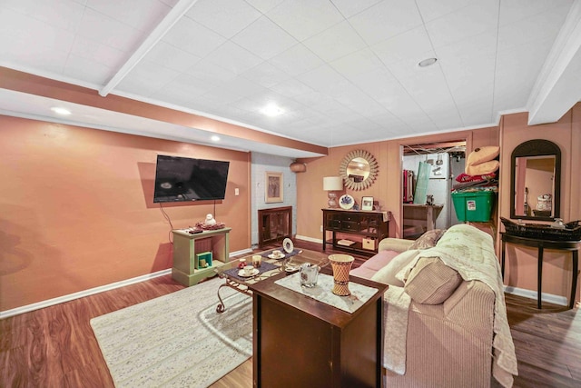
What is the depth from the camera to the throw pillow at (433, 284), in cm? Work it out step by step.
Edges: (443, 262), (414, 301)
Actual span across the view ≈ 27.5 cm
Span in the image = sqrt((443 - 414)^2 + (301 - 262)^2) = 49 px
Focal length ≈ 230 px
Depth = focal length * actual span / span in the image = 230 * 27.5 / 49 = 129.1 cm
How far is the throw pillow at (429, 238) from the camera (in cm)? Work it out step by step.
Edges: (409, 248), (445, 229)
Actual span across the view ≈ 42.0 cm
Span in the image = sqrt((445 - 409)^2 + (248 - 229)^2) = 41 px
Depth = focal length * actual span / span in the image = 230 * 42.0 / 41 = 235.6 cm
